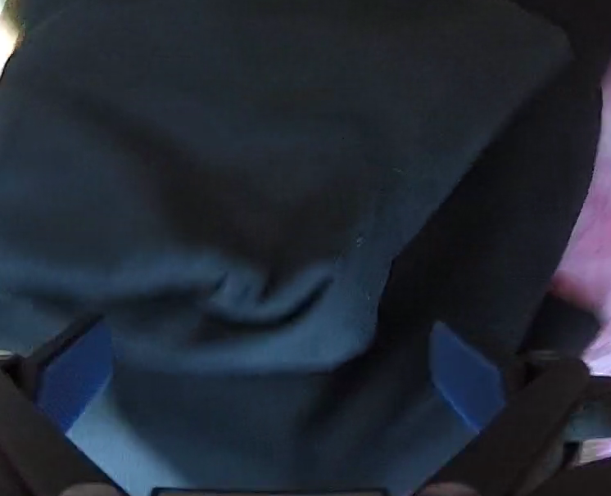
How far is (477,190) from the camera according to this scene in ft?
0.714

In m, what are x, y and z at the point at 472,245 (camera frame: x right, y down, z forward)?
(0.060, 0.000, 0.216)

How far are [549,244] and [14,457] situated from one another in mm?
201

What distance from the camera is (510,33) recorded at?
21.9 centimetres

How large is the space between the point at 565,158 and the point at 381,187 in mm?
86

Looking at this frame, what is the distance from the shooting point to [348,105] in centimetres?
21.3

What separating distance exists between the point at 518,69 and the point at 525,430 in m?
0.168

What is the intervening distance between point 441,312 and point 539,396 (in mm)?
124

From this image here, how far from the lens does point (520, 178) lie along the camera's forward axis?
21.9 centimetres

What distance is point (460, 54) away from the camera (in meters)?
0.216

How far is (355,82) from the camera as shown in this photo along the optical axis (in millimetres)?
218

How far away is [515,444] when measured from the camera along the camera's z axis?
7.5cm

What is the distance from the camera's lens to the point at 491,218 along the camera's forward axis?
21.7 cm

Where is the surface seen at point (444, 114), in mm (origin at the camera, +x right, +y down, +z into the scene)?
(48, -46, 204)

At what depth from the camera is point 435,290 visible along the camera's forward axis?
0.213 metres

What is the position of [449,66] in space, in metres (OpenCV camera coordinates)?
(0.053, -0.066, 0.214)
